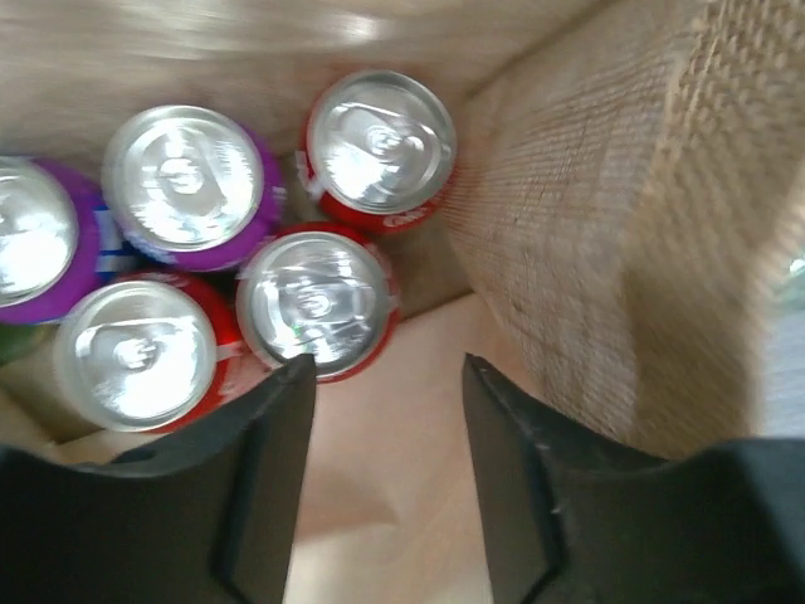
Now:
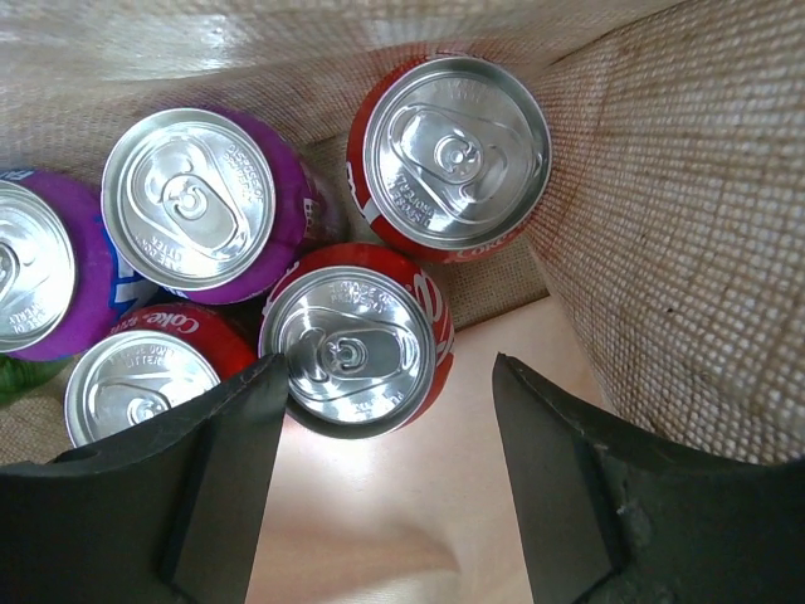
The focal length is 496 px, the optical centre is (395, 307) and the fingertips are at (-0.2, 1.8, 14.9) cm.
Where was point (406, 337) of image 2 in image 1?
[360, 289]
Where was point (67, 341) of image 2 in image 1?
[57, 300]
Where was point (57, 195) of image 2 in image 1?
[60, 174]
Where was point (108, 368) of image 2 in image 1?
[102, 315]
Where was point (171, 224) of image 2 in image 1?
[166, 198]
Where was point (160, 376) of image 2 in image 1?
[151, 322]
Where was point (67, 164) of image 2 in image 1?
[64, 153]
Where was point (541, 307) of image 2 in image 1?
[461, 303]
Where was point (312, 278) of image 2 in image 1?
[288, 241]
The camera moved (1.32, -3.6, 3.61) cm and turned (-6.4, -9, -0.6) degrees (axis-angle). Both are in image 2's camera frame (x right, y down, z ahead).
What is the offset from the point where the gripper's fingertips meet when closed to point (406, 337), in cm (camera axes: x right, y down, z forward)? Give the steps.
Same point in image 1: (360, 289)
Lens distortion: small
Without the rotation = (360, 289) rotated by (6.4, 9, 0.6) degrees = (439, 233)
Disparity in y = 233 - 337 = -104 px
Pixels from centre = 233 - 307 = -74 px
Depth = (focal length · move down - pixels from centre · move ahead) / disparity = (496 · (-3.6) - (-74) · 3.61) / (-104) = (-1785.6 - (-267.14)) / (-104) = -1518.46 / (-104) = 14.6 cm
Right of the camera = (x - centre x) · depth / focal length = (406 - 395) · 14.6 / 496 = 0.3 cm
Down from the camera = (y - centre y) · depth / focal length = (337 - 307) · 14.6 / 496 = 0.9 cm
Offset = (right, down, depth) - fingertips = (0.3, 0.9, 14.6) - (-0.2, 1.8, 14.9) = (0.5, -0.9, -0.3) cm
Would closing now pinch that exact spot? yes
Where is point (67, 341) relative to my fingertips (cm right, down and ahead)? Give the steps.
Same point in image 1: (57, 300)
Lens distortion: small
Without the rotation = (57, 300) rotated by (6.4, 9, 0.6) degrees = (159, 244)
Disparity in y = 244 - 341 = -97 px
Pixels from centre = 244 - 307 = -63 px
Depth = (focal length · move down - pixels from centre · move ahead) / disparity = (496 · (-3.6) - (-63) · 3.61) / (-97) = (-1785.6 - (-227.43)) / (-97) = -1558.17 / (-97) = 16.1 cm
Right of the camera ≈ -10.8 cm
Down from the camera ≈ 1.1 cm
Offset = (right, down, depth) - fingertips = (-10.8, 1.1, 16.1) - (-0.2, 1.8, 14.9) = (-10.6, -0.7, 1.2) cm
Would closing now pinch that exact spot? no
